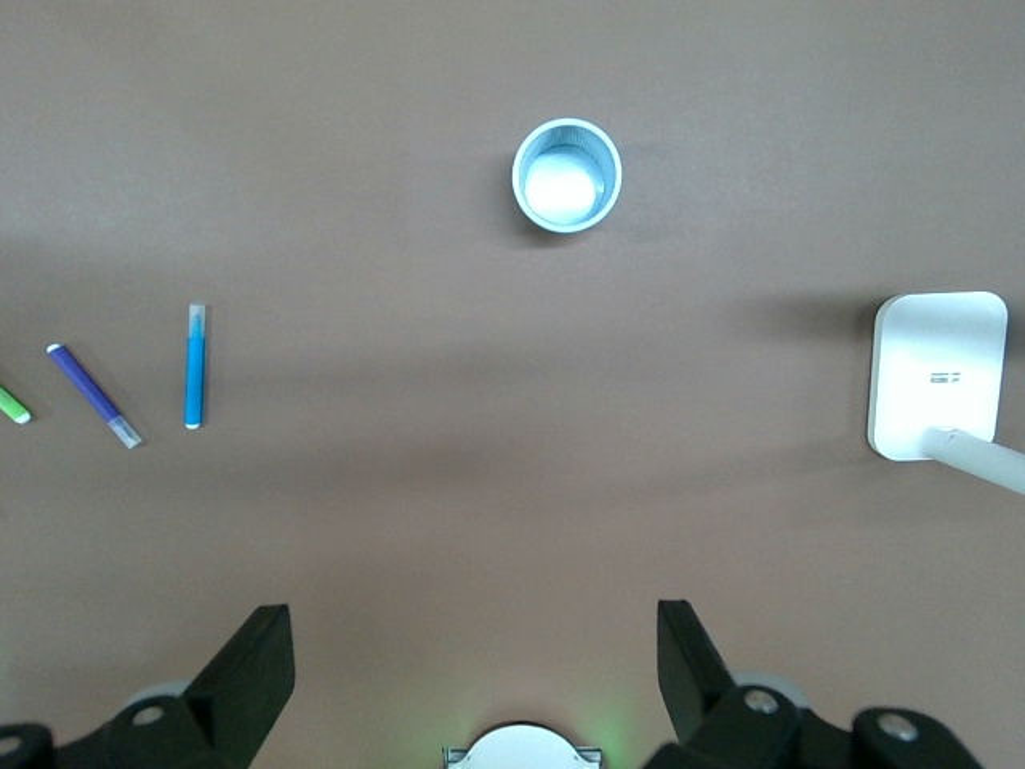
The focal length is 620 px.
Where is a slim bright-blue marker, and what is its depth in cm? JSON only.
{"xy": [197, 311], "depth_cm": 63.2}
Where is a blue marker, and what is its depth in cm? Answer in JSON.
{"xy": [58, 353], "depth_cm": 63.7}
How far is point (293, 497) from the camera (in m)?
0.67
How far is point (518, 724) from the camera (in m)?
0.72
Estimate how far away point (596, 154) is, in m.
0.55
